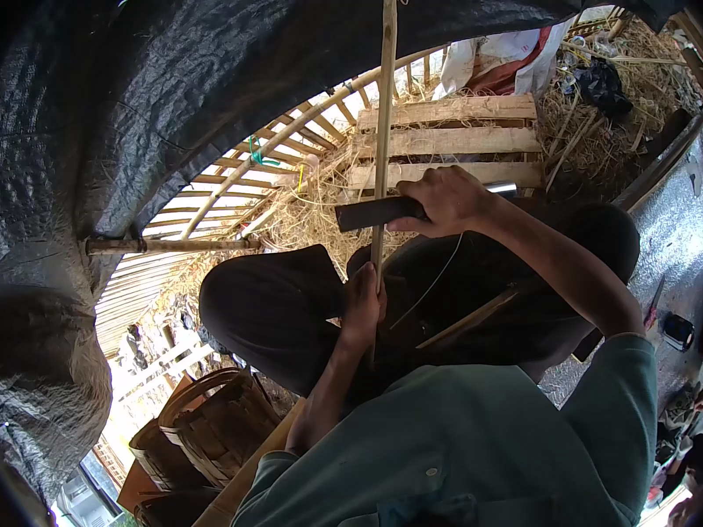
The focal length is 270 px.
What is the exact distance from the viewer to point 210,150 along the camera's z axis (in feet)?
2.013

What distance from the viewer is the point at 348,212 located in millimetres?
326

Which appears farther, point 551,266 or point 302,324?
point 302,324

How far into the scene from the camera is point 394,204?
0.340 meters

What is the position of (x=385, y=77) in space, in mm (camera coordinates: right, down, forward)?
(41, -238, 283)

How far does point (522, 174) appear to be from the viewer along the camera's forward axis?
0.602 meters

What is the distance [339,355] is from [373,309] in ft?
0.256

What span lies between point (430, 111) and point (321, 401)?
845 mm

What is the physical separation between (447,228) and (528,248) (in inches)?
4.11

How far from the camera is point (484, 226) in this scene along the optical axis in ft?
0.961

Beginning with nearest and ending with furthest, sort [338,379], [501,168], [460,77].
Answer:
[338,379]
[501,168]
[460,77]

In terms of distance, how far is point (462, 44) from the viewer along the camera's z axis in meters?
0.579

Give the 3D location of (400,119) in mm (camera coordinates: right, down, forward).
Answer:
(158, -476, 789)

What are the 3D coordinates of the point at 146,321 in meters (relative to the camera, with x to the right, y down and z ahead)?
(-2.017, 0.566, 2.038)

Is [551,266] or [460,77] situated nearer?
[551,266]

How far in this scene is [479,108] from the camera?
0.656 metres

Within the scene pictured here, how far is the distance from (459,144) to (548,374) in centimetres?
67.7

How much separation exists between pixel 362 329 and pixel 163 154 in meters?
0.557

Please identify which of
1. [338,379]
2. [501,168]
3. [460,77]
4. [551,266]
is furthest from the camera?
[460,77]

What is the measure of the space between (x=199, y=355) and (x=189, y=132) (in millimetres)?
1699

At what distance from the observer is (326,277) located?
53.7cm

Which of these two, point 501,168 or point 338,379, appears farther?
point 501,168

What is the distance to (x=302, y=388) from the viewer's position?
377 mm
